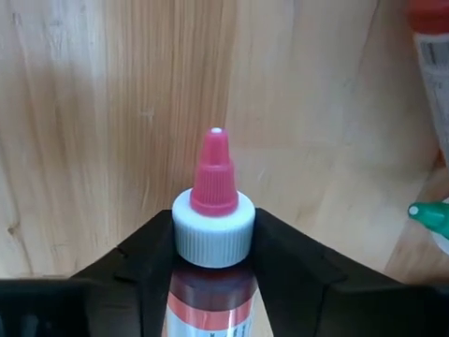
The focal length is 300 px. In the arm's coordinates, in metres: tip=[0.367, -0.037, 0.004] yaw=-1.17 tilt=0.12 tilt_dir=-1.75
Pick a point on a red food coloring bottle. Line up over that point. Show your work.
Red food coloring bottle: pixel (207, 300)
Spot straight below the gripper: (214, 224)
Error right in the picture: about -0.006 m
Error up in the picture: about -0.012 m
Picture right, in the arm's axes = (cos(yaw), sin(yaw)) = (cos(-1.17), sin(-1.17)) = (0.390, -0.921)
Picture up, in the arm's axes = (-sin(yaw), cos(yaw)) = (0.921, 0.390)
Move = error right * picture right + error up * picture up = -0.006 * (0.390, -0.921) + (-0.012) * (0.921, 0.390) = (-0.013, 0.001) m
Target = tip + move = (0.367, -0.037) + (-0.013, 0.001) = (0.354, -0.036) m
Length of the move = sqrt((-0.013)^2 + 0.001^2) = 0.013 m
Already lined up (within 0.02 m)? 0.013 < 0.02, so yes
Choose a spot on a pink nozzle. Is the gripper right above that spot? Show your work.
Pink nozzle: pixel (213, 173)
Spot straight below the gripper: (214, 224)
Error right in the picture: about -0.003 m
Error up in the picture: about 0.026 m
Picture right, in the arm's axes = (cos(yaw), sin(yaw)) = (cos(-1.17), sin(-1.17)) = (0.390, -0.921)
Picture up, in the arm's axes = (-sin(yaw), cos(yaw)) = (0.921, 0.390)
Move = error right * picture right + error up * picture up = -0.003 * (0.390, -0.921) + 0.026 * (0.921, 0.390) = (0.023, 0.013) m
Target = tip + move = (0.367, -0.037) + (0.023, 0.013) = (0.390, -0.024) m
Length of the move = sqrt(0.023^2 + 0.013^2) = 0.026 m
Lined up (within 0.02 m)? 0.026 >= 0.02, so no
